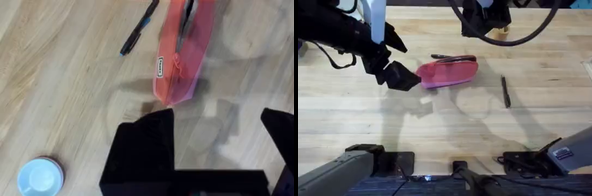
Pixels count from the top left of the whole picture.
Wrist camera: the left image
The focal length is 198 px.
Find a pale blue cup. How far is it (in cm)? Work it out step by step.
Pixel: (40, 177)
Edge pixels: (17, 176), (63, 176)
Span in the image = 63 - 17 = 46 px
Physical span: about 8.2 cm
Distance = focal length * physical span / span in the image = 198 * 8.2 / 46 = 35.3 cm
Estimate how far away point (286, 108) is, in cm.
39.9
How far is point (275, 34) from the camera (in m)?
0.400
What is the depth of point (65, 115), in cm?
38.3
